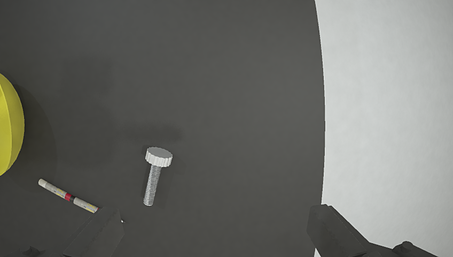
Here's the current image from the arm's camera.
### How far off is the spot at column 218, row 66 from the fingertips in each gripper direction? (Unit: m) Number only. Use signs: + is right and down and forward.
(0.002, -0.081, 0.161)

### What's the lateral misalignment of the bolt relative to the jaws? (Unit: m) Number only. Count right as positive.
-0.062

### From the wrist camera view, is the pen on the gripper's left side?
Yes

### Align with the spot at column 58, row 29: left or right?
left

